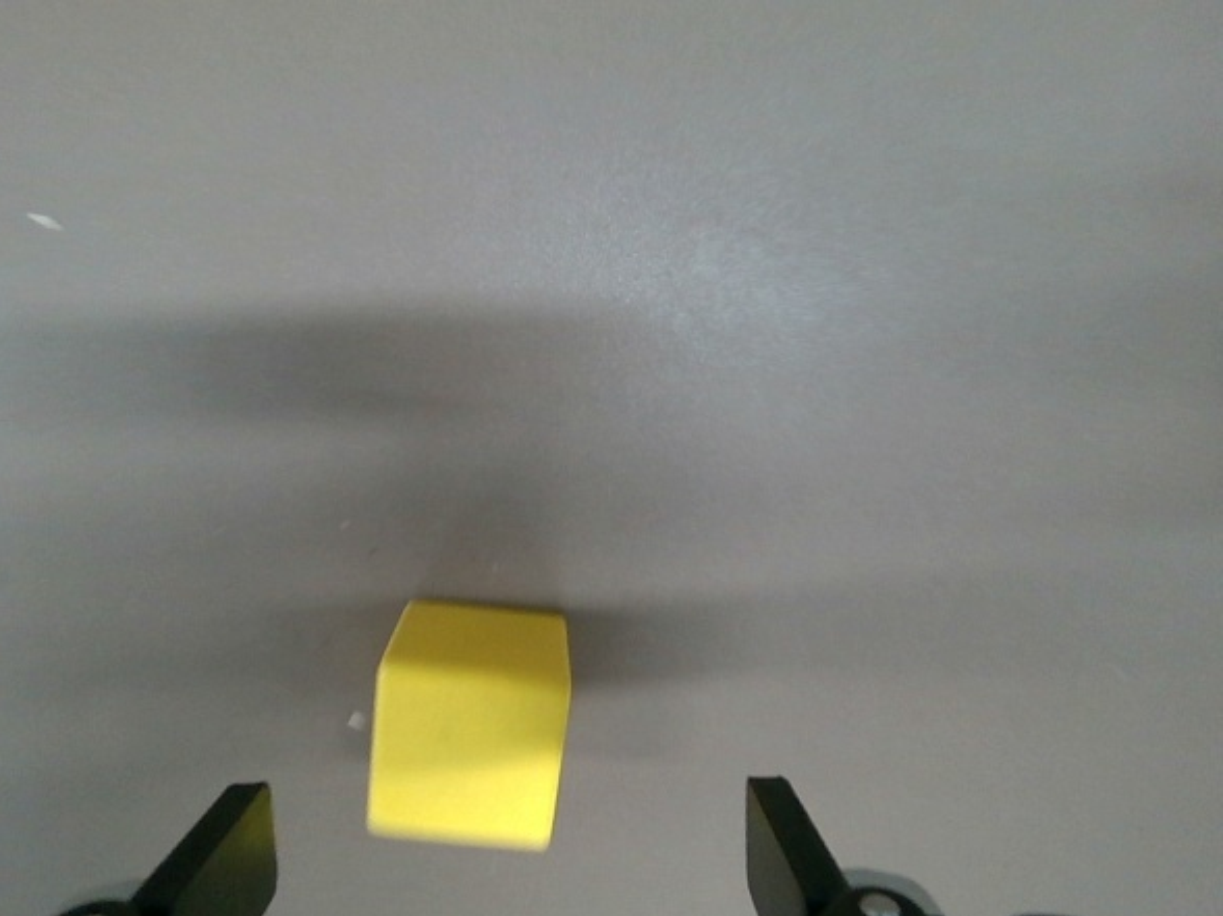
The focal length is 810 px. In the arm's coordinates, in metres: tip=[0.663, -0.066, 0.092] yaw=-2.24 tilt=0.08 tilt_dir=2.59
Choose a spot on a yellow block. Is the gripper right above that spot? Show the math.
Yellow block: pixel (472, 694)
Going straight down, the gripper lands at: (518, 696)
Offset right in the picture ~ -0.011 m
Offset up in the picture ~ 0.000 m
Picture right, in the arm's axes = (cos(yaw), sin(yaw)) = (cos(-2.24), sin(-2.24)) = (-0.620, -0.784)
Picture up, in the arm's axes = (-sin(yaw), cos(yaw)) = (0.784, -0.620)
Move = offset right * picture right + offset up * picture up = -0.011 * (-0.620, -0.784) + 0.000 * (0.784, -0.620) = (0.007, 0.009) m
Target = tip + move = (0.663, -0.066) + (0.007, 0.009) = (0.670, -0.057) m
Distance to move = sqrt(0.007**2 + 0.009**2) = 0.011 m
Lined up (within 0.02 m)? 0.011 < 0.02, so yes
